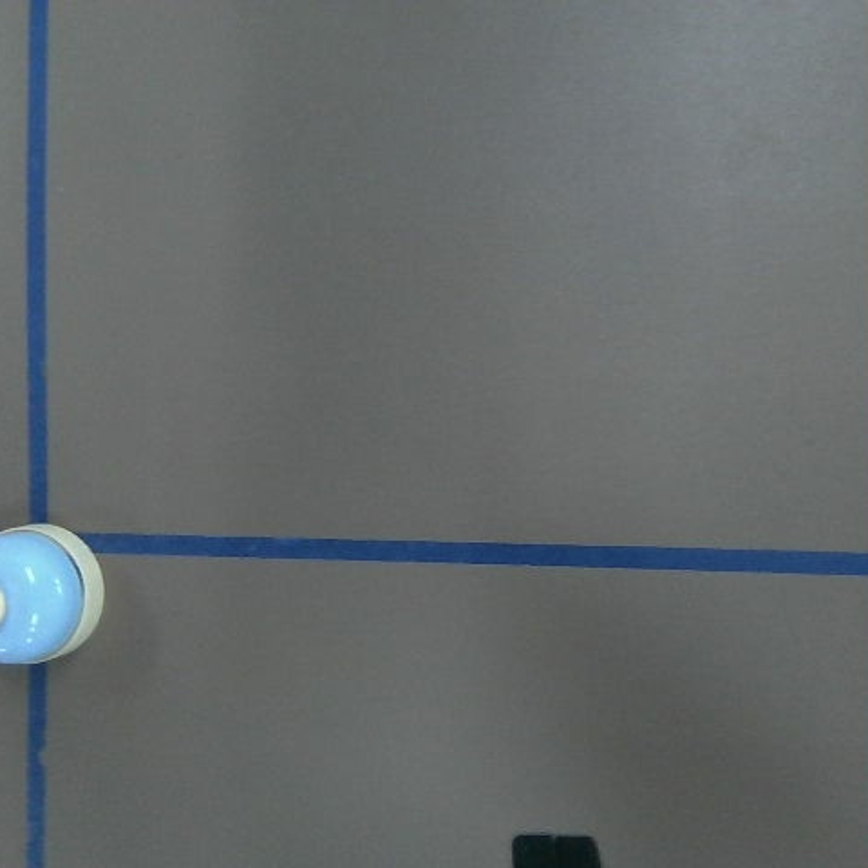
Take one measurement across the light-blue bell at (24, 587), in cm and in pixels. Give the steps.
True span ≈ 6.1 cm
Edges: (24, 527), (24, 662)
Apparent span = 662 − 527 = 135 px
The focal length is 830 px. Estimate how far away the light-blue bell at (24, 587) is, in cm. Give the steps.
Depth = focal length × true span ÷ apparent span = 830 × 6.1 ÷ 135 = 37.5 cm
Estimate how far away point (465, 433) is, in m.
0.384
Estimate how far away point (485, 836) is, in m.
0.381
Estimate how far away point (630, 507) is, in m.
0.374
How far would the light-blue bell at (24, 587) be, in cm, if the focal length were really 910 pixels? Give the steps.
Depth = focal length × true span ÷ apparent span = 910 × 6.1 ÷ 135 = 41.1 cm
